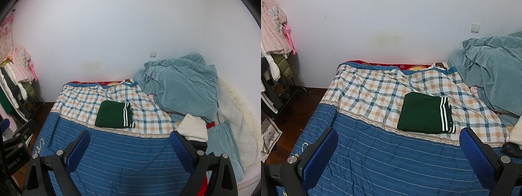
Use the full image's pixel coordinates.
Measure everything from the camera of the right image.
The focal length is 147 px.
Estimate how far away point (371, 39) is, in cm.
133.3
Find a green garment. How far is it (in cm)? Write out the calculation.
Position in the image: (424, 115)
Edge pixels: (401, 110), (452, 116)
Size in the image = √((452 - 401)² + (116 - 110)²) = 51 px
Actual size ≈ 33.2 cm
Depth = focal length × actual size / size in the image = 147 × 33.2 / 51 = 95.7 cm
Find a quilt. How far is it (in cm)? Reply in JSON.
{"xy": [387, 174], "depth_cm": 64.5}
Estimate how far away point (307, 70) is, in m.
1.69
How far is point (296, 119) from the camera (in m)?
1.47
